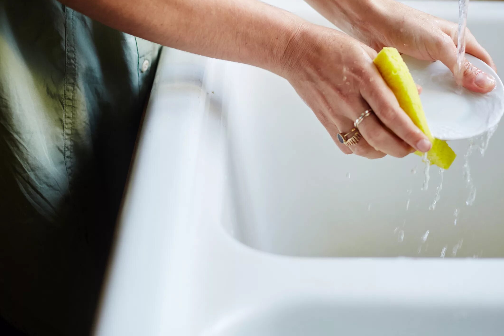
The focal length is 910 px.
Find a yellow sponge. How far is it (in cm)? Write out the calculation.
Location: (411, 102)
Edge pixels: (383, 48), (447, 169)
Size in pixels = √((447 − 383)² + (169 − 48)²) = 137 px
Real size ≈ 11.8 cm
Distance = focal length × real size / size in pixels = 910 × 11.8 / 137 = 78.4 cm
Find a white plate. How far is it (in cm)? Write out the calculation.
Location: (457, 100)
Edge pixels: (403, 56), (497, 124)
Size in pixels = √((497 − 403)² + (124 − 56)²) = 116 px
Real size ≈ 11.0 cm
Distance = focal length × real size / size in pixels = 910 × 11.0 / 116 = 86.3 cm
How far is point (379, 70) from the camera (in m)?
0.789
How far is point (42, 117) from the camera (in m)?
0.845
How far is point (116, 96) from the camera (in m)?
0.913
